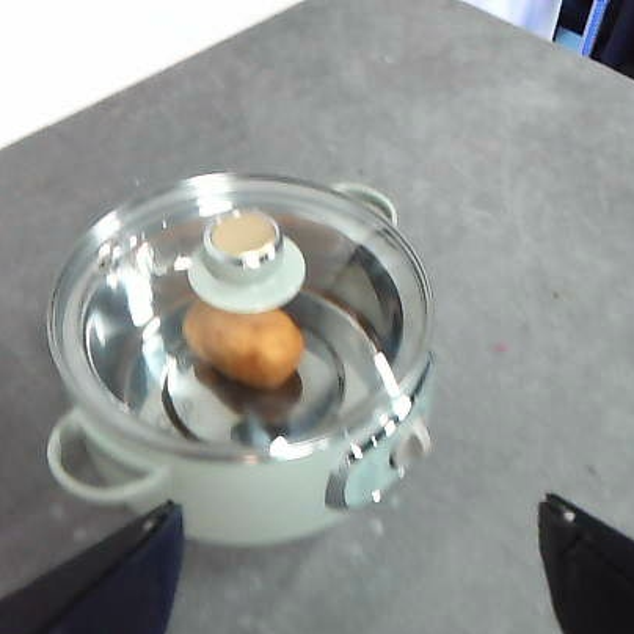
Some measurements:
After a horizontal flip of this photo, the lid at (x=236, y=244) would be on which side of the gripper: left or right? right
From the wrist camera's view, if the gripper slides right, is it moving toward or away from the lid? away from
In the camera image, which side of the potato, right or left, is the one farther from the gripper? left
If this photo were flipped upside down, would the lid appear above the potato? no
